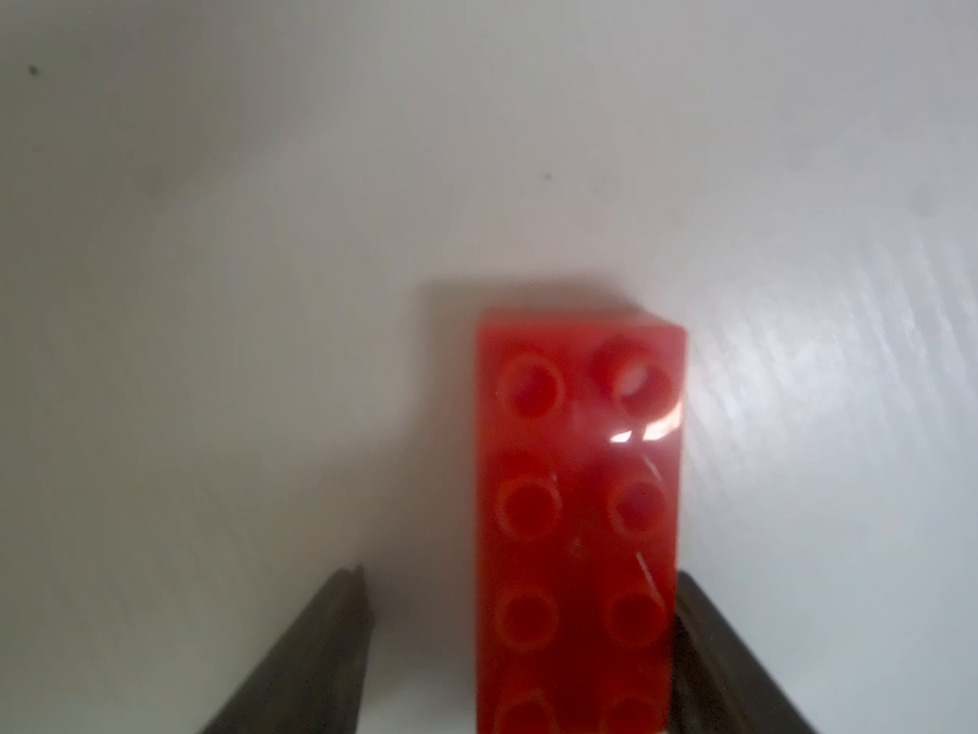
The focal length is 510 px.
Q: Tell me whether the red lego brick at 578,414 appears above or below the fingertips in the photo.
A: Above.
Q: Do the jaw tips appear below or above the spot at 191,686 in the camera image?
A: Above.
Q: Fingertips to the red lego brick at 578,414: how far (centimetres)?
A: About 4.2 cm.
